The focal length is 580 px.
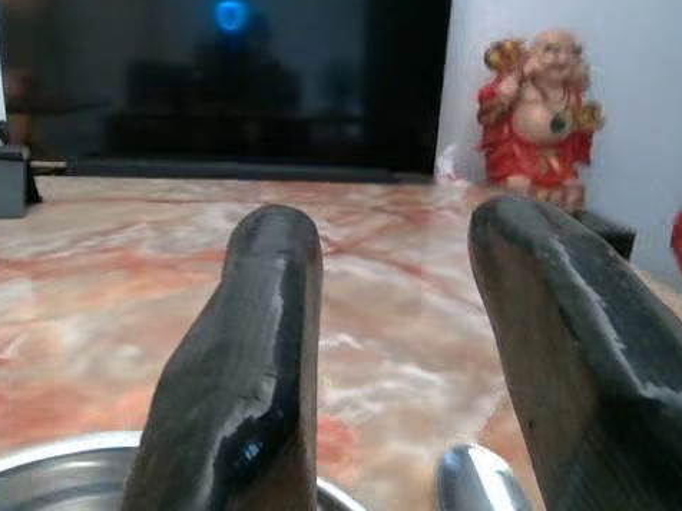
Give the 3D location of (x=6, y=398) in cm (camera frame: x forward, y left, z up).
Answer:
(30.6, 17.9, -7.7)

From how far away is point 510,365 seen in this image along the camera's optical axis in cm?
9.1

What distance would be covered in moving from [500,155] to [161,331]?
118.1 centimetres

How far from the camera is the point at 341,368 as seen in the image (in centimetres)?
35.3

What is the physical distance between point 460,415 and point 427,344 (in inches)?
3.18

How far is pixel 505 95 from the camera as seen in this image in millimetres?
1327

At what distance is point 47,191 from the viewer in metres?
0.742

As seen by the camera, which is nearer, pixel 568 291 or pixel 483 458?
pixel 568 291

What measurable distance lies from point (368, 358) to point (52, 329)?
211 mm

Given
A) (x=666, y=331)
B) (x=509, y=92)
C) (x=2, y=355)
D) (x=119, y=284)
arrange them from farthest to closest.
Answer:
(x=509, y=92) → (x=119, y=284) → (x=2, y=355) → (x=666, y=331)

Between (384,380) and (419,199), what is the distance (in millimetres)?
486

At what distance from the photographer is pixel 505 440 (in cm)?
29.4

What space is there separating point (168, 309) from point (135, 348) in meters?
0.058

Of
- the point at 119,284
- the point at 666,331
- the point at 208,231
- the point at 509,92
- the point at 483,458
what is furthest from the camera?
the point at 509,92

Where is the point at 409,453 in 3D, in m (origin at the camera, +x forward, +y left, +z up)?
(0.282, -0.033, -0.095)

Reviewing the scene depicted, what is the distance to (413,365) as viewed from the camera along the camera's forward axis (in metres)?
0.361

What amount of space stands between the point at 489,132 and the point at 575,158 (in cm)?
23.1

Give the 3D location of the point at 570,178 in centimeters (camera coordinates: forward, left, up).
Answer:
(142.2, -56.3, 18.9)

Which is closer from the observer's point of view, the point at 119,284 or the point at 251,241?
the point at 251,241

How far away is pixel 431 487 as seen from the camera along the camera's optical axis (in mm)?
259

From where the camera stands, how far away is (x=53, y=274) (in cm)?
47.3

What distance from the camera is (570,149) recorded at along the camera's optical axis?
4.658ft

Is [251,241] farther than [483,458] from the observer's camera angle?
No
